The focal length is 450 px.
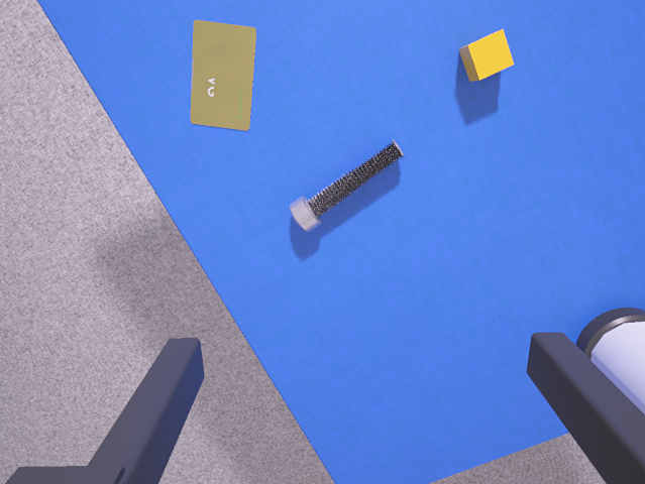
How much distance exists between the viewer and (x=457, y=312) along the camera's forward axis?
0.455 meters

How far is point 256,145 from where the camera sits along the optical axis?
0.412 m

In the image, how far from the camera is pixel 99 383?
1430mm

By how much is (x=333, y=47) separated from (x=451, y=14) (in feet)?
0.332

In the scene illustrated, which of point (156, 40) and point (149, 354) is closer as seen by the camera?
point (156, 40)

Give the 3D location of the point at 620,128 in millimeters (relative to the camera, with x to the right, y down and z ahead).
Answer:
(262, -100, 397)

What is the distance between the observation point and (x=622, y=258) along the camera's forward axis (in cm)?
43.3

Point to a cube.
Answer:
[487,55]

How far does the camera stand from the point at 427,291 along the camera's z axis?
0.450 m

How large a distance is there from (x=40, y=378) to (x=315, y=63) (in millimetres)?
1489

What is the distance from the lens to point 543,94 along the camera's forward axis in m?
0.391

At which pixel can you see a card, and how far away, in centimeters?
[222, 75], 39.4 centimeters

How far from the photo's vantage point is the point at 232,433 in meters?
1.470

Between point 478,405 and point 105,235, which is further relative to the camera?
point 105,235

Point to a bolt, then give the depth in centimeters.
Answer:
(342,188), 39.9 centimeters

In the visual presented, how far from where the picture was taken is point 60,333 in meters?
1.380

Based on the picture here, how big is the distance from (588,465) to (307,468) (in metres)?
0.916

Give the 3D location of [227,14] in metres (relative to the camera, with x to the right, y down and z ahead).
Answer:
(-0.080, -0.192, 0.380)

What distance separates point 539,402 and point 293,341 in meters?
0.272

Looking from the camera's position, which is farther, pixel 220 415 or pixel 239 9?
pixel 220 415
